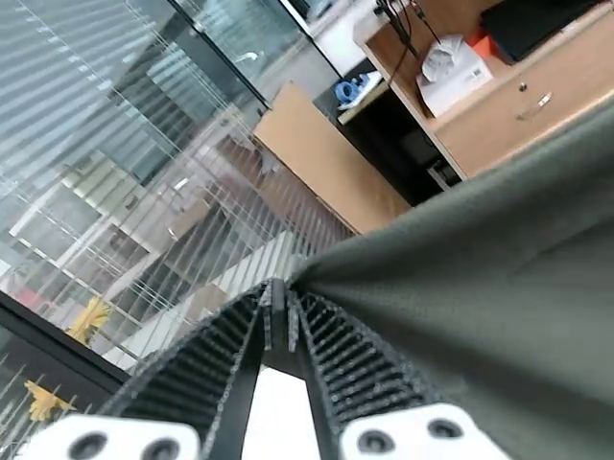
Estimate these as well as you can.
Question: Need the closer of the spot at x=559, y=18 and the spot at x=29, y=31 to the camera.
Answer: spot at x=29, y=31

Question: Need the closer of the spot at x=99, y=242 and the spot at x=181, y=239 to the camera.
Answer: spot at x=99, y=242

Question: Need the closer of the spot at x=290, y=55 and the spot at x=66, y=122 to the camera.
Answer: spot at x=66, y=122

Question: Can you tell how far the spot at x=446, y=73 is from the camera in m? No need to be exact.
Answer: 1.43

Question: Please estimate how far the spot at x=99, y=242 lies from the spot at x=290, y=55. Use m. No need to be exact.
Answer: 1.20

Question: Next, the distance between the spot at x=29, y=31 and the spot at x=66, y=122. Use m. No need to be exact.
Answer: 0.21

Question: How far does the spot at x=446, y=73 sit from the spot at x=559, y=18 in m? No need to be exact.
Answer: 0.34

